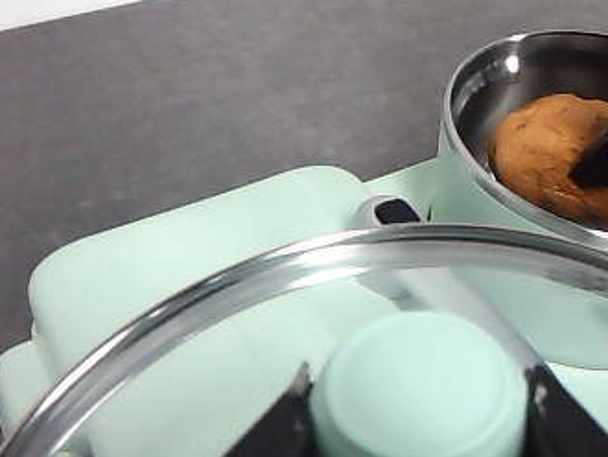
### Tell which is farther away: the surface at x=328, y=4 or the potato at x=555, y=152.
The surface at x=328, y=4.

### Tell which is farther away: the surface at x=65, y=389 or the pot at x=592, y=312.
The pot at x=592, y=312.

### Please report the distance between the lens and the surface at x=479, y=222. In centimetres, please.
37 centimetres.

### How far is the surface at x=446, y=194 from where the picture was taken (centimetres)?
39 centimetres.

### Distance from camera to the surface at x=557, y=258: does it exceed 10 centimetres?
Yes.

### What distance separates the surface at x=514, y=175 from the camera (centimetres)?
39 centimetres.

